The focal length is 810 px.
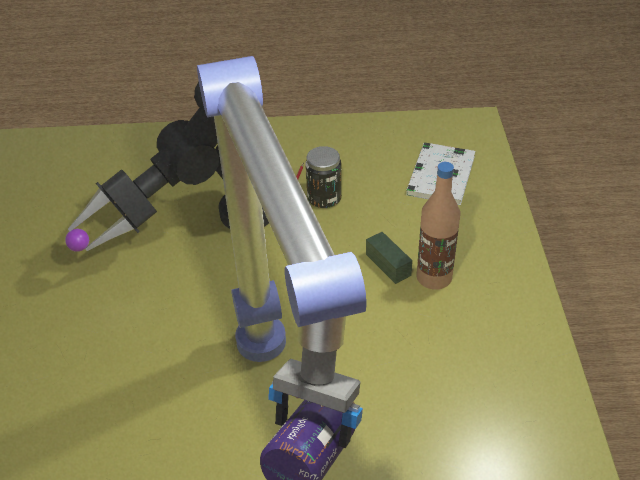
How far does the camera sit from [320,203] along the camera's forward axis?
186.7 cm

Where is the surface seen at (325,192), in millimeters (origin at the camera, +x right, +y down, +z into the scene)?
(13, -108, 1842)

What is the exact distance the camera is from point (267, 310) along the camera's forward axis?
1491mm

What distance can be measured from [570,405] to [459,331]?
25.4 centimetres

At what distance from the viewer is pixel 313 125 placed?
211.3 centimetres

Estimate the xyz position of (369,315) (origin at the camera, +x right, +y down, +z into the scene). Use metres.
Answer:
(0.101, 0.154, 1.648)

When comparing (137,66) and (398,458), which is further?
(137,66)

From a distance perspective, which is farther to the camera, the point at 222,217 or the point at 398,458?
the point at 222,217

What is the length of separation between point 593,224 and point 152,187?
1.847 m

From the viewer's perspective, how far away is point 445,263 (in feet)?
5.384

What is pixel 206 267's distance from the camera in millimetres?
1758

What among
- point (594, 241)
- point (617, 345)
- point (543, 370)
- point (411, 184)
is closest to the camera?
point (543, 370)

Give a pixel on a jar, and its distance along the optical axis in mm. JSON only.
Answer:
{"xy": [323, 177], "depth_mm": 1810}

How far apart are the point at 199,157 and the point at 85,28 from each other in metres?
2.706

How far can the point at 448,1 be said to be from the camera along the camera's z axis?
13.549 feet

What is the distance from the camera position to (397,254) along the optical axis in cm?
170.2

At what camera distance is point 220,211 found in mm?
1837

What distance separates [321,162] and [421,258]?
0.329 meters
